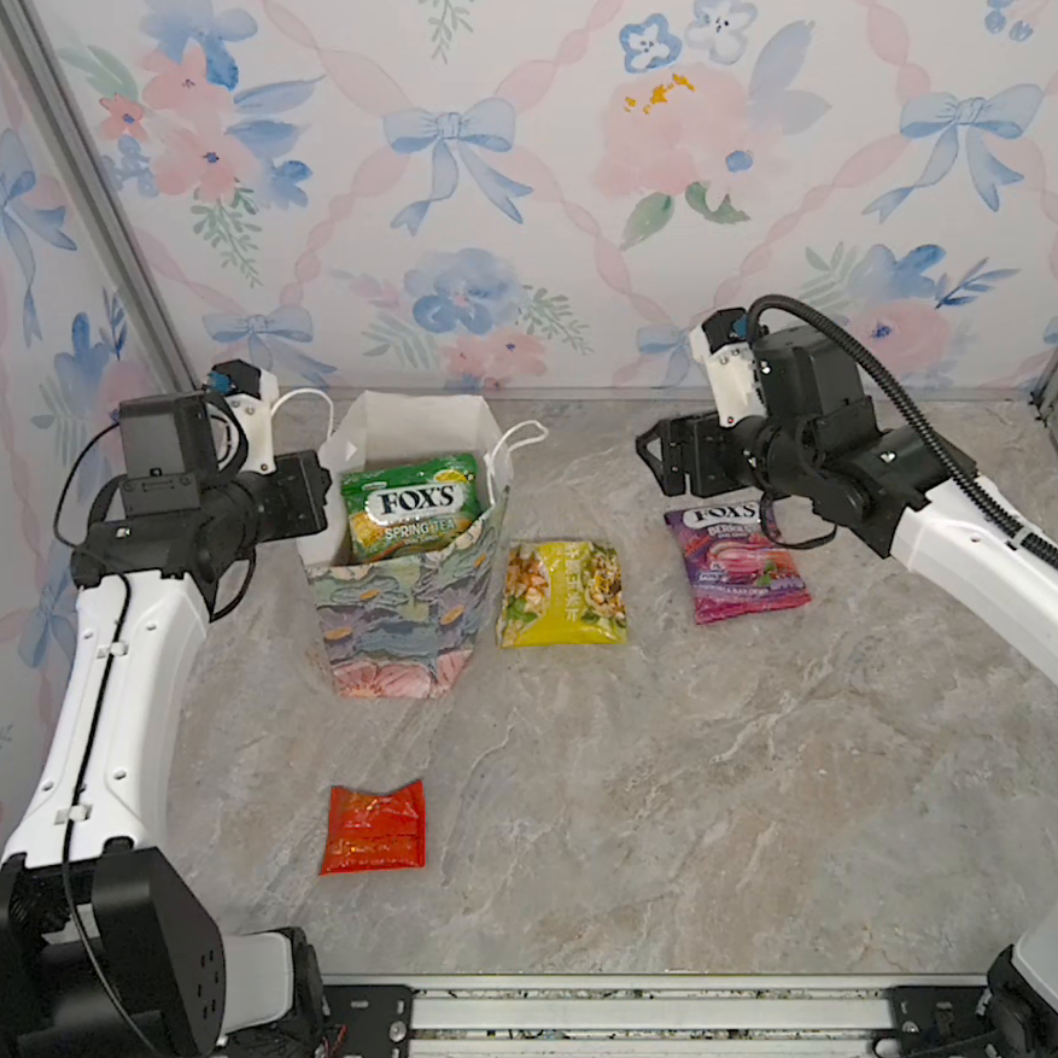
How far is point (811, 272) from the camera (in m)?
1.123
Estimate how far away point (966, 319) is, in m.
1.181
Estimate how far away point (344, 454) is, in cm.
87.1
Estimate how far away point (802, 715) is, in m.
0.944
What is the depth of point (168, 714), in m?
0.498
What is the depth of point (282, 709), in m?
0.944
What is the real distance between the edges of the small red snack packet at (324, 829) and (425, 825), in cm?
9.5
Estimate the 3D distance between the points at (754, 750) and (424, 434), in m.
0.466
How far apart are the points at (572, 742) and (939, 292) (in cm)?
73.0
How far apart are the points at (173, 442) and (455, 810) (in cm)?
46.8
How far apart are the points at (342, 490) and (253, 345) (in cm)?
46.9
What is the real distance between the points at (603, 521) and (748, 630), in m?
0.219
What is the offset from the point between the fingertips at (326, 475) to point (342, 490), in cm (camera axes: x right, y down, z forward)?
1.0, 1.3, 1.8
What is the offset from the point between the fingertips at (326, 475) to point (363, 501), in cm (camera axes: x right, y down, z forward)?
2.9, 2.3, 2.4
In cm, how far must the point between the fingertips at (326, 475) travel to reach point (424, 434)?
12.6
